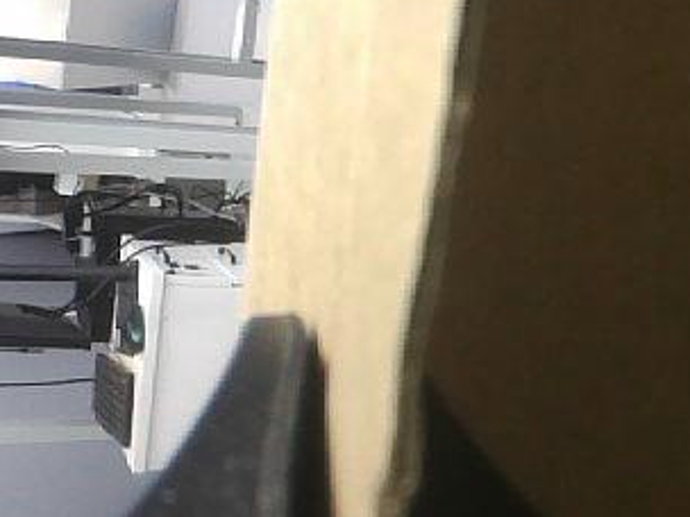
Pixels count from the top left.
distance pixel 1,241 and pixel 60,418
I need it in metres.

about 0.35 metres

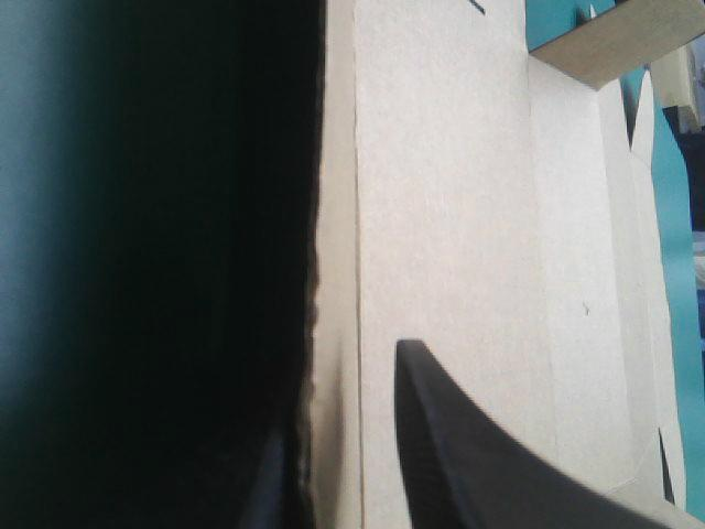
distance pixel 447,93 and pixel 31,349
I need it in metres.

about 0.17 metres

